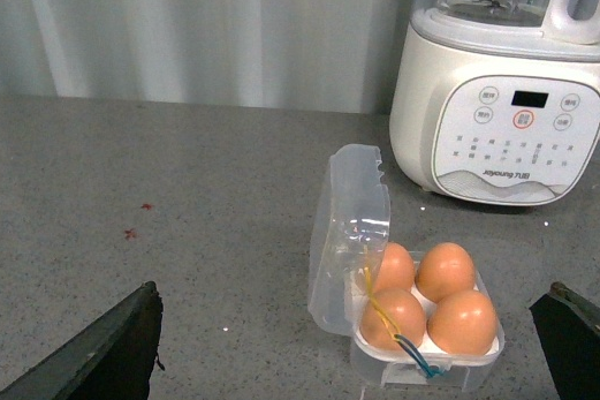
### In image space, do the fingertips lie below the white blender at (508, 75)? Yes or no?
Yes

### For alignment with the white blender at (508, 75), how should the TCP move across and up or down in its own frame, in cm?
right: 17, down: 4

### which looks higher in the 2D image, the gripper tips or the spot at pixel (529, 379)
The gripper tips

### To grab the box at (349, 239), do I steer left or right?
right

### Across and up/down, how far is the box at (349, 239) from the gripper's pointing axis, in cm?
right: 1, down: 7

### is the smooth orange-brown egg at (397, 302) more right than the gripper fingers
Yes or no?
Yes

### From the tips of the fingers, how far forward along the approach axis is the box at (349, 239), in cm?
13

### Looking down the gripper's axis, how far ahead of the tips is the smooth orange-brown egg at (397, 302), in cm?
14

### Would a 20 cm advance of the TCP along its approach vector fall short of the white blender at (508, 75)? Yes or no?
Yes

